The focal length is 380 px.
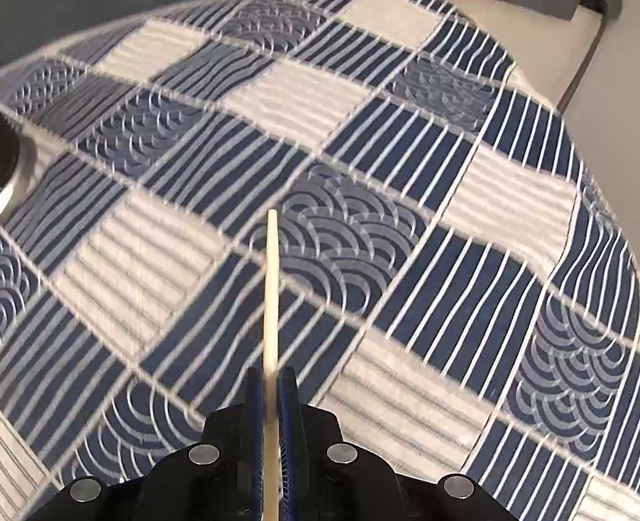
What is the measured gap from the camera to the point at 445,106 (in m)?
0.239

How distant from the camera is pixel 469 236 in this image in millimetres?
191

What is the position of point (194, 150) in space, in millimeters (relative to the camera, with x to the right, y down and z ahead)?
(-72, -66, 211)

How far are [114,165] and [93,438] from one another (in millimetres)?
160

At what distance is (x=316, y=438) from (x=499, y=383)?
113mm

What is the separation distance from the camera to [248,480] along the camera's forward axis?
2.73 inches

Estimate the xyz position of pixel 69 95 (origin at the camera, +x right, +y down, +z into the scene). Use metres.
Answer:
(-0.199, -0.141, 0.242)

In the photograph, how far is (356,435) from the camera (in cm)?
14.5

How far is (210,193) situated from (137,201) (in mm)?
43

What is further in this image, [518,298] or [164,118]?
[164,118]

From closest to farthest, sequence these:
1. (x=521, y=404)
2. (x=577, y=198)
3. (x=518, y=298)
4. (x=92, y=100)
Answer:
(x=521, y=404), (x=518, y=298), (x=577, y=198), (x=92, y=100)

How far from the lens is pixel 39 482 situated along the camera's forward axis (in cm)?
12.1

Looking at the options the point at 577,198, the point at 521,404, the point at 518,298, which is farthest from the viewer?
the point at 577,198

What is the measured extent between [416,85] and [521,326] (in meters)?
0.176

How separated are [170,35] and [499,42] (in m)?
0.290

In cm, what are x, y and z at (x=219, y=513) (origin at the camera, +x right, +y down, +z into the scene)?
(-1.8, 5.0, 6.1)

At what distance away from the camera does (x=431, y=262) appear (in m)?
0.183

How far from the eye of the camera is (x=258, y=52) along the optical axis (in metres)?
0.257

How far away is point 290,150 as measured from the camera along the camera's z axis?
0.696 ft

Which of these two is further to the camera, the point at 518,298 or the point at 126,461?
the point at 518,298

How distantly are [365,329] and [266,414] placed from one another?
6.7cm

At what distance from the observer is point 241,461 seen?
2.93 inches

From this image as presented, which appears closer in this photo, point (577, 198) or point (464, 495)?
point (464, 495)
